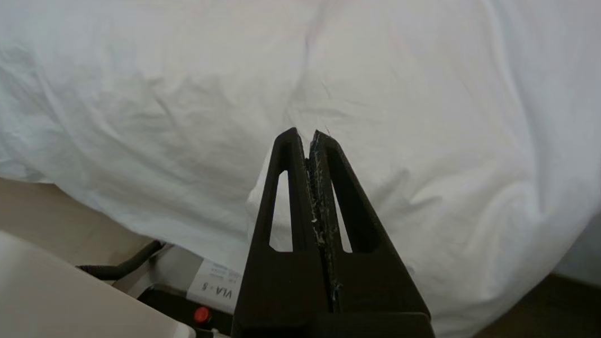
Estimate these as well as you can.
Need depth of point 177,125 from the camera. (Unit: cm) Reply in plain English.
Around 57.8 centimetres.
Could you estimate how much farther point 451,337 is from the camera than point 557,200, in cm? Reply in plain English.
My estimate is 9.6 centimetres.
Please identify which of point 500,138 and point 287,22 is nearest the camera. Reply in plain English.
Point 500,138, by the look of it.
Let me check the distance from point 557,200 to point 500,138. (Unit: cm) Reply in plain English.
Looks like 7.5 centimetres.
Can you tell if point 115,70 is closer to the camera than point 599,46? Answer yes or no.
No
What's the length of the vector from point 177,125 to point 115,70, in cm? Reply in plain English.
Approximately 16.1 centimetres.
